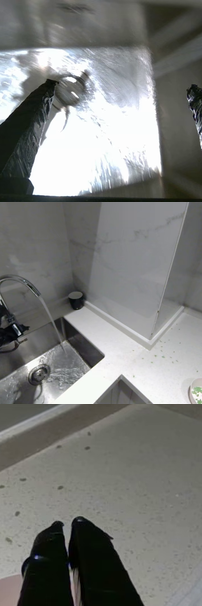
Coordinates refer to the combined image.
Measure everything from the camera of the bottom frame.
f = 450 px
The image puts the spot at (x=83, y=511) at a depth of 0.513 m.
Relative to the camera, the spot at (x=103, y=437) is deeper than the spot at (x=200, y=561) by 0.199 m.
Between the spot at (x=102, y=430) and the spot at (x=40, y=498), the one closer to the camera is the spot at (x=40, y=498).
The Euclidean distance from the spot at (x=102, y=430) to the spot at (x=103, y=437) measures 0.019 m.
